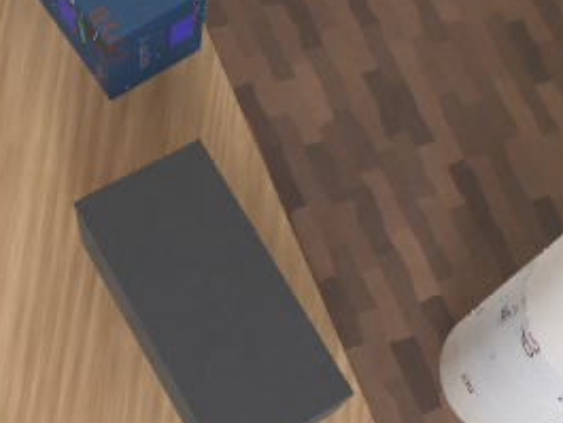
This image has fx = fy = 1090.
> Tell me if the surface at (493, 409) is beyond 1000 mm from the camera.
no
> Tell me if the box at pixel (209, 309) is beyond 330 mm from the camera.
yes
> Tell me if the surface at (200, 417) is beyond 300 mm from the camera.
yes
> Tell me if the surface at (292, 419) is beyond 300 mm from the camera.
yes
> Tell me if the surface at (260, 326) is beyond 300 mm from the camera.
yes
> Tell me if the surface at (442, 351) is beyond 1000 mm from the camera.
no
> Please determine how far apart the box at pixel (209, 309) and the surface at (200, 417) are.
~53 mm
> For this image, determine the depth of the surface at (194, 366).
~524 mm
